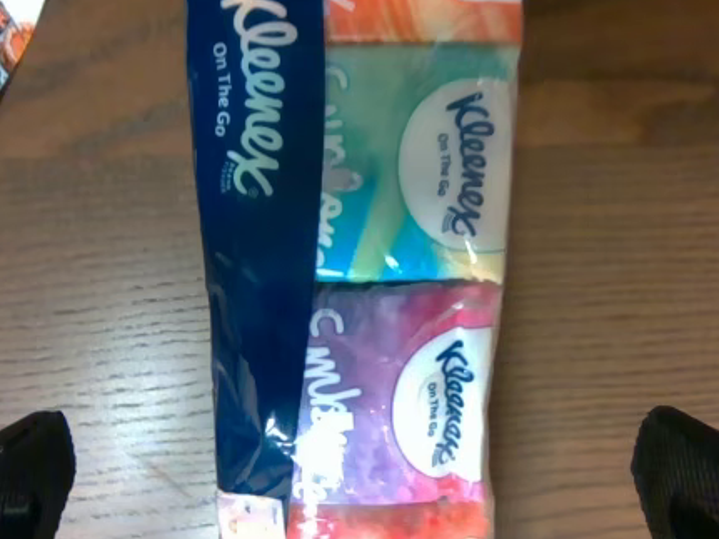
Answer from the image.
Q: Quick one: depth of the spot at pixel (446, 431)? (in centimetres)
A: roughly 12.3 centimetres
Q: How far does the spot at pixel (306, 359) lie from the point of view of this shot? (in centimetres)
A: roughly 12.0 centimetres
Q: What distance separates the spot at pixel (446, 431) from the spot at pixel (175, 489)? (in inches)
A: roughly 4.7 inches
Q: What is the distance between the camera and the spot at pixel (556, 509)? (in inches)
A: roughly 7.5 inches
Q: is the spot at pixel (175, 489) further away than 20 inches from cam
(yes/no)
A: no
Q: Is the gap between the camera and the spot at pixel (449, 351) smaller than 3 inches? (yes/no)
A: no
